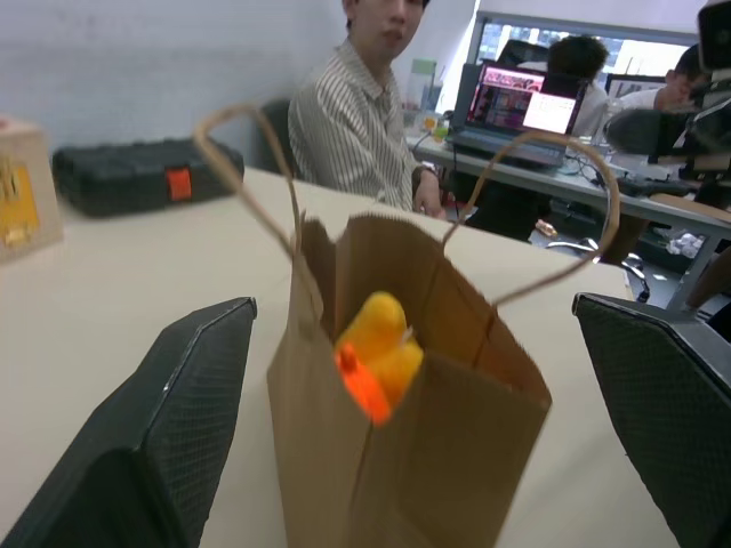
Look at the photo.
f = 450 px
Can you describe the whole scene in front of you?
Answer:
I'm looking at an open brown paper bag with yellow and orange objects in it, standing on a pale table between my gripper's two dark fingers. A black case and a wooden box are further back on the table, and someone in a striped shirt sits beyond it. Other people, a laptop and desks are visible in the background on the right.
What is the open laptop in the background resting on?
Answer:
The laptop is resting on a desk.
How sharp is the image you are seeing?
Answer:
Rather soft and slightly blurry
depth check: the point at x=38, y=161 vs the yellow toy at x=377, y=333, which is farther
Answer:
The point at x=38, y=161.
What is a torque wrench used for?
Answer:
It is used to tighten a bolt or nut to a specific torque.
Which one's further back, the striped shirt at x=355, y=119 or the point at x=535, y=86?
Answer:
The point at x=535, y=86.
